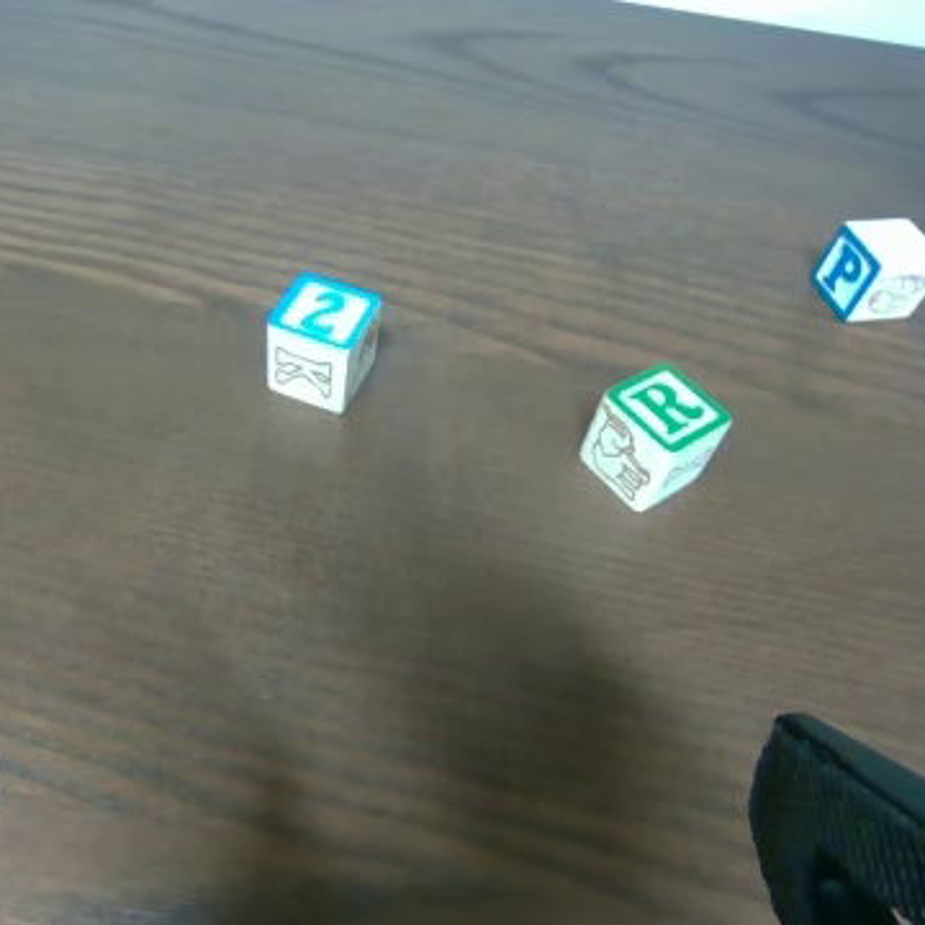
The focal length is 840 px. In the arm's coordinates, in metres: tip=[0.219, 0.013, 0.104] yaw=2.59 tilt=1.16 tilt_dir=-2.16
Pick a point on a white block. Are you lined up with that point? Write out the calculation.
White block: at (327, 312)
Where the gripper would land if it went straight down: below the picture
Gap right in the picture ≈ -0.005 m
Gap up in the picture ≈ 0.173 m
Picture right, in the arm's axes = (cos(yaw), sin(yaw)) = (cos(2.59), sin(2.59)) = (-0.852, 0.524)
Picture up, in the arm's axes = (-sin(yaw), cos(yaw)) = (-0.524, -0.852)
Move = gap right · picture right + gap up · picture up = -0.005 · (-0.852, 0.524) + 0.173 · (-0.524, -0.852) = (-0.086, -0.150) m
Target = tip + move = (0.219, 0.013) + (-0.086, -0.150) = (0.133, -0.137) m
Length of the move = √((-0.086)² + (-0.150)²) = 0.173 m
Lined up (within 0.02 m)? 0.173 ≥ 0.02, so no
